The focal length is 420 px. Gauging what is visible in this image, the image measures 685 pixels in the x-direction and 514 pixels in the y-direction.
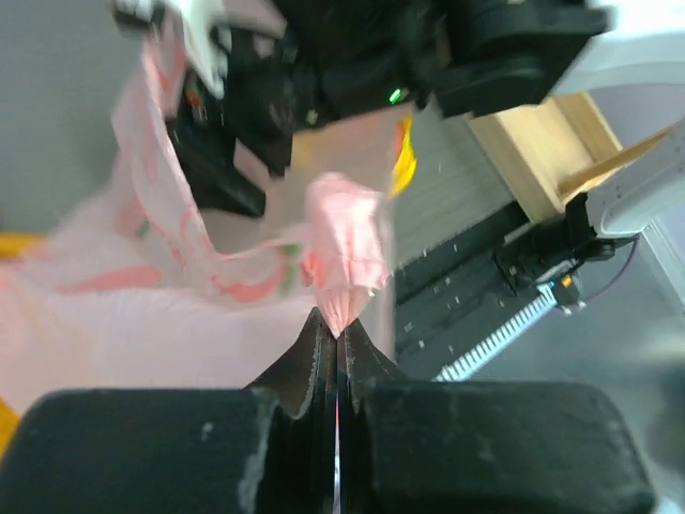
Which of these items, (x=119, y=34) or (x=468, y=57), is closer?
(x=468, y=57)

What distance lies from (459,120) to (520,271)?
256 millimetres

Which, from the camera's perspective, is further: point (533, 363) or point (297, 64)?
point (533, 363)

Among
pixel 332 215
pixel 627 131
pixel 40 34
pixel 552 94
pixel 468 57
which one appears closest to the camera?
pixel 332 215

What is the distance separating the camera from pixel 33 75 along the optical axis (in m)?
0.444

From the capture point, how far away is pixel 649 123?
2.412ft

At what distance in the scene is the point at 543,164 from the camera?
0.716 m

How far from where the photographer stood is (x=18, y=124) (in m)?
0.427

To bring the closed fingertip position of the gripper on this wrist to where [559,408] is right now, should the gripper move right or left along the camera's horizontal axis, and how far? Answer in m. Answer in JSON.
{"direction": "right", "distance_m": 0.020}

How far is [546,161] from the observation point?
0.720 metres

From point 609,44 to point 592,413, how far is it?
24.5cm

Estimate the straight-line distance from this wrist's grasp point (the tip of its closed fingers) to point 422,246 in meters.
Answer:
0.449

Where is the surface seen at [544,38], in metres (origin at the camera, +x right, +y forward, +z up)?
(0.097, 0.200, 0.107)

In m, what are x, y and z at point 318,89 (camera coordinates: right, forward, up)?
(-0.015, 0.250, 0.101)

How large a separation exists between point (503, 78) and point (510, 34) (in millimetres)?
20

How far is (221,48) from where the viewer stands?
256mm

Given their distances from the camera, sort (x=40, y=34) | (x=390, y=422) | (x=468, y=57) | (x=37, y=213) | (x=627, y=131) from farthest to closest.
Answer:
(x=627, y=131) > (x=40, y=34) > (x=37, y=213) > (x=468, y=57) > (x=390, y=422)

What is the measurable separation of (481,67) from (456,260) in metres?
0.423

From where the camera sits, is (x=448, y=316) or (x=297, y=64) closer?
(x=297, y=64)

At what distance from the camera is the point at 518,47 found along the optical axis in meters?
0.205

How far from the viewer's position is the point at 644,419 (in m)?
0.663

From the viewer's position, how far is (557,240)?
602mm

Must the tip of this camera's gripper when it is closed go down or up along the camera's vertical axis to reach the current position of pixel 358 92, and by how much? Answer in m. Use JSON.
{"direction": "up", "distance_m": 0.115}

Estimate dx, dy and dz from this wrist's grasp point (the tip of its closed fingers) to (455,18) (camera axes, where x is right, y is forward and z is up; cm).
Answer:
(6.1, 6.4, 14.1)

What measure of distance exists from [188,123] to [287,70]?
2.64 inches

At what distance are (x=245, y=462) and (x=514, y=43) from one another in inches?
8.99

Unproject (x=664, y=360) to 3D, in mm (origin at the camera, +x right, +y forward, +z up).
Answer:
(552, 716, -174)
